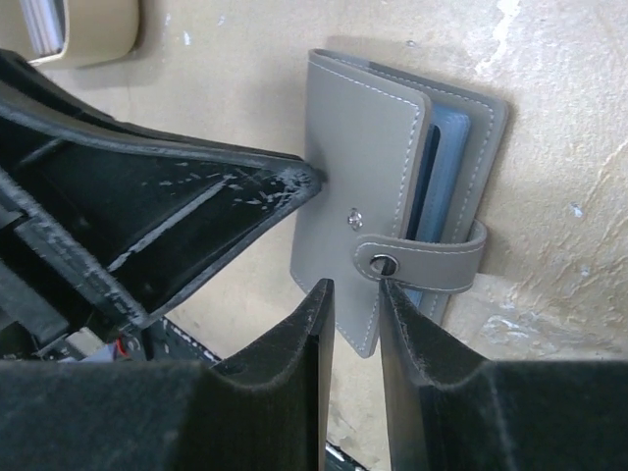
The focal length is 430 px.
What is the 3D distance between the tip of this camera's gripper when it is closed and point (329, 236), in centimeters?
3.7

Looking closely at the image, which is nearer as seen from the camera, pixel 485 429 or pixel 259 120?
pixel 485 429

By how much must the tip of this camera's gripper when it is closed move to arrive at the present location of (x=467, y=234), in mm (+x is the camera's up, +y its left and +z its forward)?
(18, -40, -2)

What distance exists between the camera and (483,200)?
0.143 meters

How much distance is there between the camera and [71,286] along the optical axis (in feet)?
0.476

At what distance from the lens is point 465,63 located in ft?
0.442

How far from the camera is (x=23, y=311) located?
13.7cm

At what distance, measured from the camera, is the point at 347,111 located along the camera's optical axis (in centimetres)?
15.3

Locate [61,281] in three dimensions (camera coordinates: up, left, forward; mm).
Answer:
(-15, 80, 145)

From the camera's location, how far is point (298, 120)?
0.658ft

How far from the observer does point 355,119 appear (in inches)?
5.93

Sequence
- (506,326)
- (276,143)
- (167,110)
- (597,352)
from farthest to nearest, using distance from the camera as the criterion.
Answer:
(167,110) → (276,143) → (506,326) → (597,352)

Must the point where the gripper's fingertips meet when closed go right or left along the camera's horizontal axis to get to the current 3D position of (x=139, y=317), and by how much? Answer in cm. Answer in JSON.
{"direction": "left", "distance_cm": 7.3}

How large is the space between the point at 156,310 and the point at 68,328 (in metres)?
0.026

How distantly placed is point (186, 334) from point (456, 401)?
0.368 metres

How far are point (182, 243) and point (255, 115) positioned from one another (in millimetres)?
93

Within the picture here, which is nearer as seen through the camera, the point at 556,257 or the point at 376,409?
the point at 556,257

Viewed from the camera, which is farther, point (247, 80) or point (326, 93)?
point (247, 80)

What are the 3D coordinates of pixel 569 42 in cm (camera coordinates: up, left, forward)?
(5.4, -7.1, 11.1)

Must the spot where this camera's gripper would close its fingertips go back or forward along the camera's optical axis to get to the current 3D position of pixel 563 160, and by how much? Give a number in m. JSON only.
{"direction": "back", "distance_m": 0.028}

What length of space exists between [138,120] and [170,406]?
328 mm

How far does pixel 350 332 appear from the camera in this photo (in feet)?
0.588

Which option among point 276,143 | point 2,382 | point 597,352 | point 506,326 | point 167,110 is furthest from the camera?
point 167,110

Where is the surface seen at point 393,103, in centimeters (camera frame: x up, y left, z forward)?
(4.1, -2.5, 13.2)

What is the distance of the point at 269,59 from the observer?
20.4cm

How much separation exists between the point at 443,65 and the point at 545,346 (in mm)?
104

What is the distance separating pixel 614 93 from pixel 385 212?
7.5 centimetres
